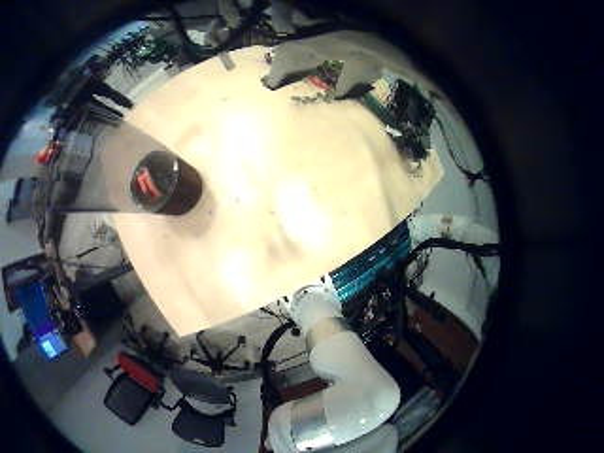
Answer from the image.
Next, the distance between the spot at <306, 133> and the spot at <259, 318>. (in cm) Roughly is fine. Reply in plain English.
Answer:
Going straight from the spot at <306, 133> to the spot at <259, 318> covers 132 cm.
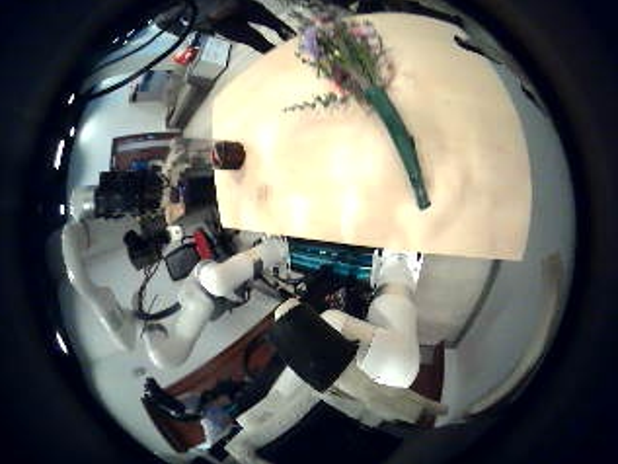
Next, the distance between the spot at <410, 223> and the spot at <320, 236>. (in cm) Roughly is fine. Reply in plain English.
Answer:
Going straight from the spot at <410, 223> to the spot at <320, 236> covers 24 cm.
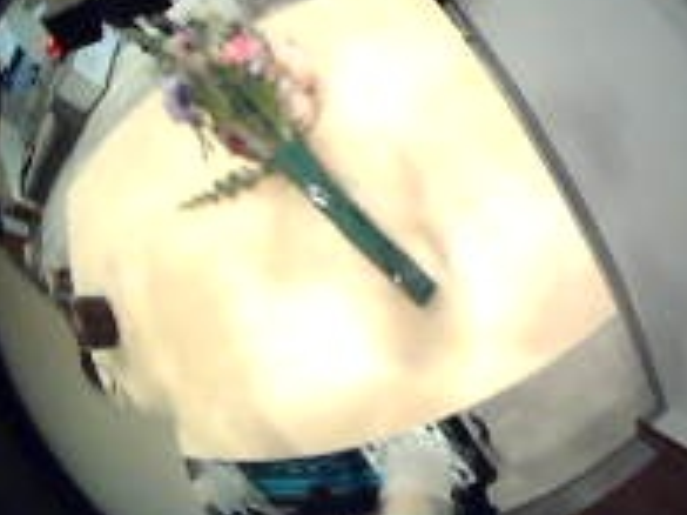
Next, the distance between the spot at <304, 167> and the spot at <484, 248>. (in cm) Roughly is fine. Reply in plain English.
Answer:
Going straight from the spot at <304, 167> to the spot at <484, 248> covers 26 cm.
